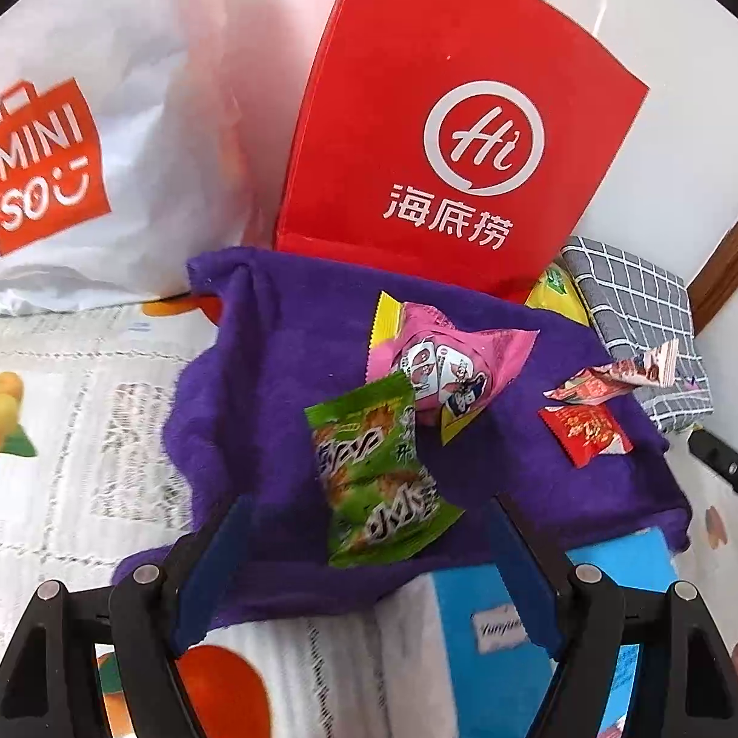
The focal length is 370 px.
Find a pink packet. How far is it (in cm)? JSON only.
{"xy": [455, 369], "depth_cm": 17.5}
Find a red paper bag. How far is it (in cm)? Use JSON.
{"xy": [462, 128], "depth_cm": 17.9}
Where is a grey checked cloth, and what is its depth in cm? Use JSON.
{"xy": [637, 303], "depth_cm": 37.1}
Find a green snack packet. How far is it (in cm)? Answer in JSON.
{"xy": [381, 494], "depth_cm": 14.3}
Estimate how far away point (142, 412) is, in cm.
16.9
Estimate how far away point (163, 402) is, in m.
0.177
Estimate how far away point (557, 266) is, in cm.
35.9
